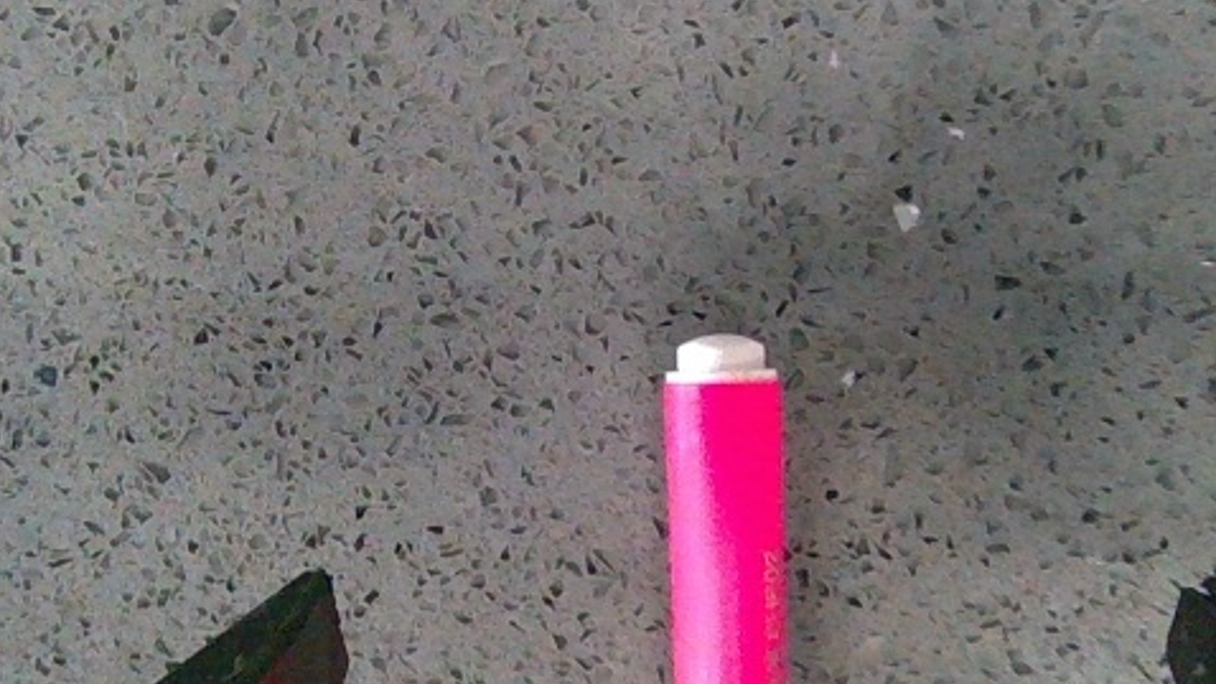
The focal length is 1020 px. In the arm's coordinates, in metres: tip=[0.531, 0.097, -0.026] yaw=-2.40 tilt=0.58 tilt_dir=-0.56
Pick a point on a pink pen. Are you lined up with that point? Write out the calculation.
Pink pen: pixel (731, 647)
Spot straight below the gripper: (756, 559)
Offset right in the image ≈ -0.002 m
Offset up in the image ≈ -0.011 m
Image right, in the arm's axes = (cos(yaw), sin(yaw)) = (cos(-2.40), sin(-2.40)) = (-0.737, -0.675)
Image up, in the arm's axes = (-sin(yaw), cos(yaw)) = (0.675, -0.737)
Move = offset right × image right + offset up × image up = -0.002 × (-0.737, -0.675) + (-0.011) × (0.675, -0.737) = (-0.006, 0.009) m
New position = tip + move = (0.531, 0.097) + (-0.006, 0.009) = (0.525, 0.106) m
Length of the move = √((-0.006)² + 0.009²) = 0.011 m
Lined up (within 0.02 m)? 0.011 < 0.02, so yes
